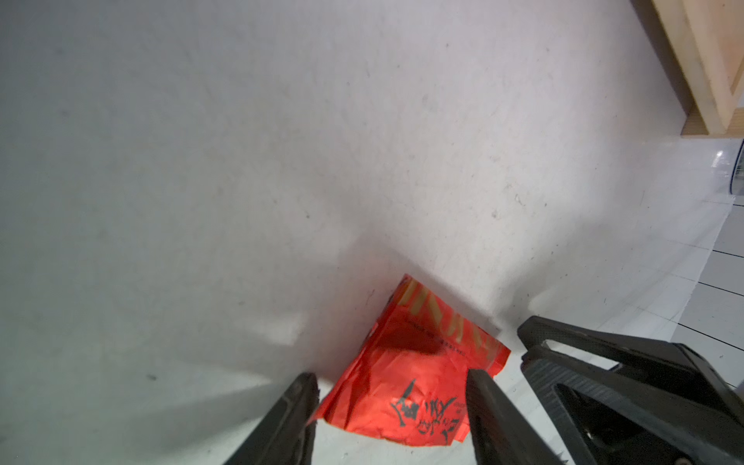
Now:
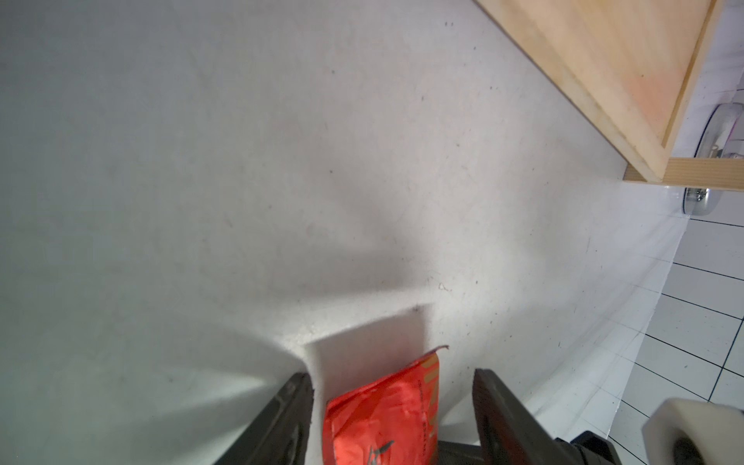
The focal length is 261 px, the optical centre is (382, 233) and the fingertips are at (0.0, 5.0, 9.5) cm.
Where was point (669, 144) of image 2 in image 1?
[736, 94]
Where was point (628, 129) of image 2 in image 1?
[707, 57]
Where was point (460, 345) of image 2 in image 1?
[522, 269]
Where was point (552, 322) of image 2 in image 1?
[602, 273]
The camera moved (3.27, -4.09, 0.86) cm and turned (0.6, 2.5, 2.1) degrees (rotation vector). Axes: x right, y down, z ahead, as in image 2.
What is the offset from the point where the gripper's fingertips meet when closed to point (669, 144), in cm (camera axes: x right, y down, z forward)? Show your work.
Same point in image 1: (736, 94)
Lens distortion: small
Corrected for the turn = (736, 94) rotated by (-0.6, -2.5, -2.1) degrees = (699, 93)
Disparity in y = 93 - 144 = -51 px
Pixels from centre = 93 - 233 = -140 px
Depth = (focal length · move down - pixels from centre · move ahead) / disparity = (261 · (-4.09) - (-140) · 0.86) / (-51) = (-1067.49 - (-120.4)) / (-51) = -947.09 / (-51) = 18.6 cm
Right of the camera ≈ 20.5 cm
Down from the camera ≈ -6.0 cm
From the fingertips = (right, down, depth) - fingertips = (20.5, -6.0, 18.6) - (0.0, 5.0, 9.5) = (20.5, -11.0, 9.1) cm
Is that point where the fingertips would close? no
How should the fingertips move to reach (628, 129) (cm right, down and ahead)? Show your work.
Same point in image 1: (707, 57)
Lens distortion: small
Corrected for the turn = (707, 57) rotated by (-0.6, -2.5, -2.1) degrees = (671, 59)
Disparity in y = 59 - 129 = -70 px
Pixels from centre = 59 - 233 = -174 px
Depth = (focal length · move down - pixels from centre · move ahead) / disparity = (261 · (-4.09) - (-174) · 0.86) / (-70) = (-1067.49 - (-149.64)) / (-70) = -917.85 / (-70) = 13.1 cm
Right of the camera ≈ 12.3 cm
Down from the camera ≈ -4.9 cm
From the fingertips = (right, down, depth) - fingertips = (12.3, -4.9, 13.1) - (0.0, 5.0, 9.5) = (12.3, -9.9, 3.6) cm
Is that point where the fingertips would close? no
